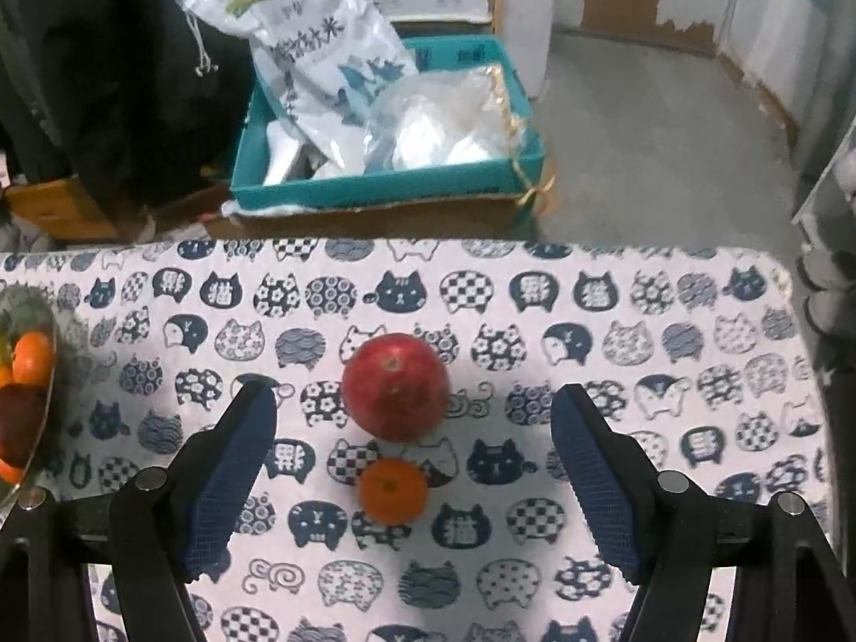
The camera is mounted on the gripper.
Q: gripper aperture needed for the red apple? Tell me briefly.
A: The true width of the red apple is 7 cm.
Q: Range to the teal tray? Tell me briefly.
A: The depth of the teal tray is 60 cm.
Q: Need depth of the red apple from the camera. Tell me briefly.
A: In this image, the depth of the red apple is roughly 26 cm.
